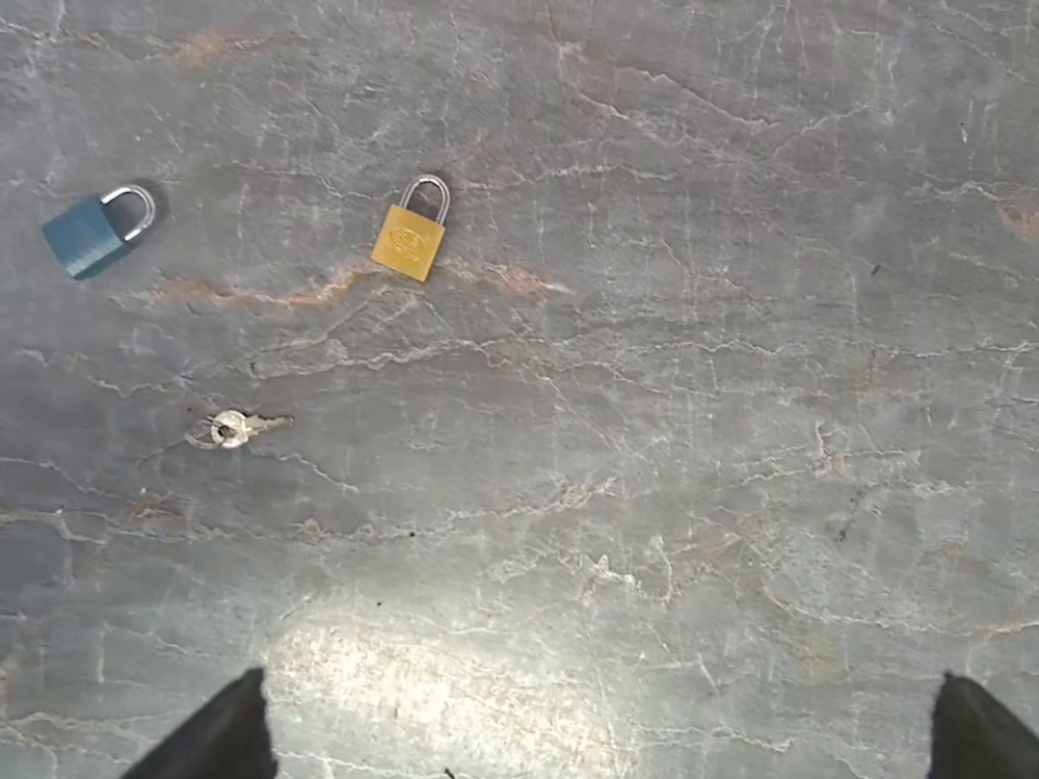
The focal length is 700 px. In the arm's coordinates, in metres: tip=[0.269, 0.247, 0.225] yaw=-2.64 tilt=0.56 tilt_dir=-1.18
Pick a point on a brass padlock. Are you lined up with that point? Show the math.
Brass padlock: at (410, 240)
Going straight down, the gripper lands at: (558, 489)
Offset right in the picture: about -0.063 m
Offset up in the picture: about 0.101 m
Picture right, in the arm's axes = (cos(yaw), sin(yaw)) = (cos(-2.64), sin(-2.64)) = (-0.877, -0.481)
Picture up, in the arm's axes = (-sin(yaw), cos(yaw)) = (0.481, -0.877)
Move = offset right * picture right + offset up * picture up = -0.063 * (-0.877, -0.481) + 0.101 * (0.481, -0.877) = (0.104, -0.058) m
Target = tip + move = (0.269, 0.247) + (0.104, -0.058) = (0.373, 0.189) m
Distance to move = sqrt(0.104^2 + (-0.058)^2) = 0.119 m
Lined up (within 0.02 m)? 0.119 >= 0.02, so no
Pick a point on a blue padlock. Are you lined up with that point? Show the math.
Blue padlock: at (91, 237)
Going straight down, the gripper lands at: (558, 489)
Offset right in the picture: about -0.193 m
Offset up in the picture: about 0.100 m
Picture right, in the arm's axes = (cos(yaw), sin(yaw)) = (cos(-2.64), sin(-2.64)) = (-0.877, -0.481)
Picture up, in the arm's axes = (-sin(yaw), cos(yaw)) = (0.481, -0.877)
Move = offset right * picture right + offset up * picture up = -0.193 * (-0.877, -0.481) + 0.100 * (0.481, -0.877) = (0.217, 0.005) m
Target = tip + move = (0.269, 0.247) + (0.217, 0.005) = (0.486, 0.252) m
Distance to move = sqrt(0.217^2 + 0.005^2) = 0.217 m
Lined up (within 0.02 m)? 0.217 >= 0.02, so no
